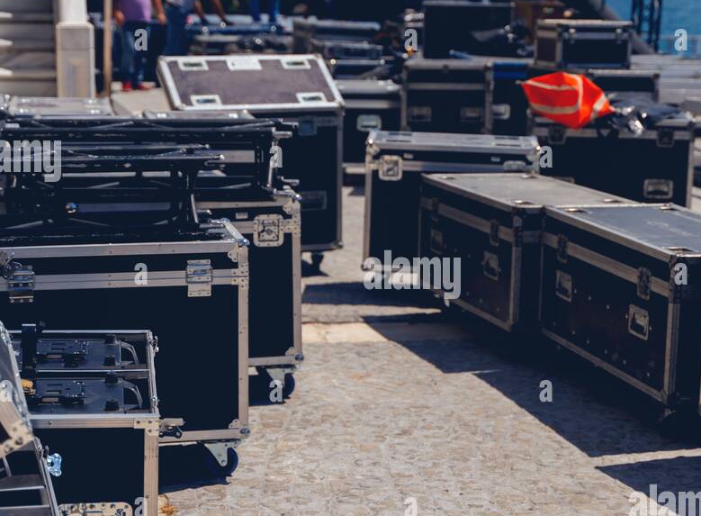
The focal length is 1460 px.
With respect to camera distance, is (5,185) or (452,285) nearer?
(5,185)

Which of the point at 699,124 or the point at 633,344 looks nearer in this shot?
the point at 633,344

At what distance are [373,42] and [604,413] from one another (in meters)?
13.0

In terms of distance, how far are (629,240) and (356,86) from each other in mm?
8800

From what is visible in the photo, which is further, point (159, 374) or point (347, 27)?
point (347, 27)

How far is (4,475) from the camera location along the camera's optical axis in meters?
5.36

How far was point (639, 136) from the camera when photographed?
1373cm

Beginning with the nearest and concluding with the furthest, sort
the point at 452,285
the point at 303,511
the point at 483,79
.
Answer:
the point at 303,511, the point at 452,285, the point at 483,79

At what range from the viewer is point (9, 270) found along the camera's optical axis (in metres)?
7.17

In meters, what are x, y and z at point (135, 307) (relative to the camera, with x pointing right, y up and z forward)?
(-1.10, -0.25, 7.49)

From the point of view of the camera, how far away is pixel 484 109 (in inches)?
671

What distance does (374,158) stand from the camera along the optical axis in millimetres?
12218

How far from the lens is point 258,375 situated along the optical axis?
9635 mm

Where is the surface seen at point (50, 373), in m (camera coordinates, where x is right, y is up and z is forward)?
(-1.23, -0.47, 6.02)

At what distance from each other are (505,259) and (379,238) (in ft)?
7.06

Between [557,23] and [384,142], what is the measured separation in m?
4.64

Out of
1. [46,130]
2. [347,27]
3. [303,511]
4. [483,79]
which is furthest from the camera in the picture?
[347,27]

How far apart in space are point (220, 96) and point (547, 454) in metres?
5.59

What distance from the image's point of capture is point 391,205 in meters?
12.2

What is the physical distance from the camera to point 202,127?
898 centimetres

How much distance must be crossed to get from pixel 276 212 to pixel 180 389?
5.77 feet

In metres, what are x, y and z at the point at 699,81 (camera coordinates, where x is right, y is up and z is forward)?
(4.88, 2.47, 20.34)

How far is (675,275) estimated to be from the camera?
27.3 ft
